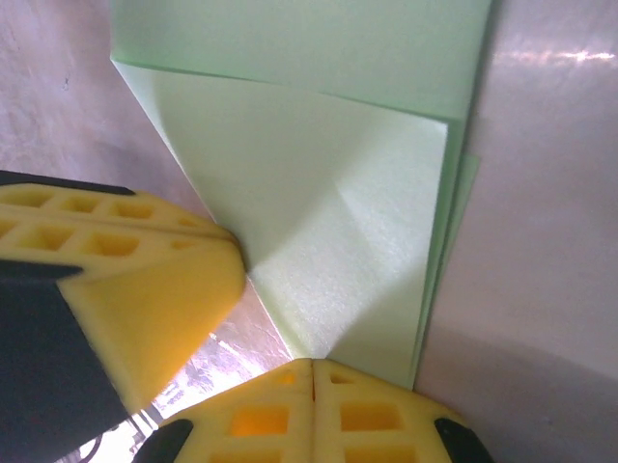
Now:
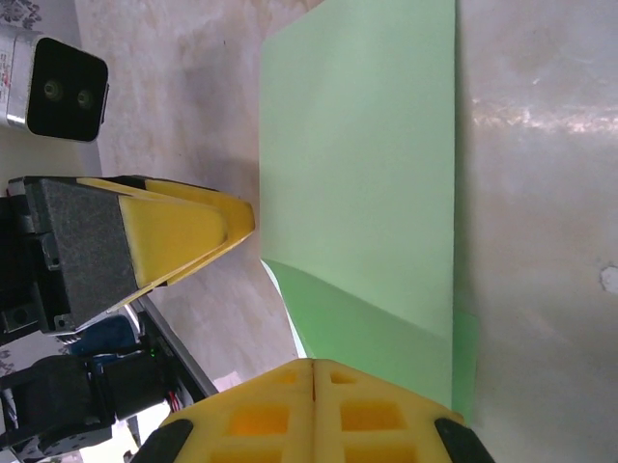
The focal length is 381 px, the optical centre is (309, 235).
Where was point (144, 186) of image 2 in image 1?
moved
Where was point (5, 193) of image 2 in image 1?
out of view
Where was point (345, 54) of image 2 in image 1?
out of view
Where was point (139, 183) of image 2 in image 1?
moved
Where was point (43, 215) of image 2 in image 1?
moved
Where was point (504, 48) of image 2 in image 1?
out of view
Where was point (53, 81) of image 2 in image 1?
out of view
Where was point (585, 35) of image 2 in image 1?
out of view
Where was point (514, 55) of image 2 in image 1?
out of view
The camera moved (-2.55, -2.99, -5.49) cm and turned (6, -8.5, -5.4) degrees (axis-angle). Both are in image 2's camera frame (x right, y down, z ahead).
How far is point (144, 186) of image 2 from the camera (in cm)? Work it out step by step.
Same point in image 1: it moved, so can't triangulate
Depth by eye ≈ 19.3 cm
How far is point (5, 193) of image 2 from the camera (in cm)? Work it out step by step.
Same point in image 1: out of view, so can't triangulate
Depth by eye ≈ 16.8 cm
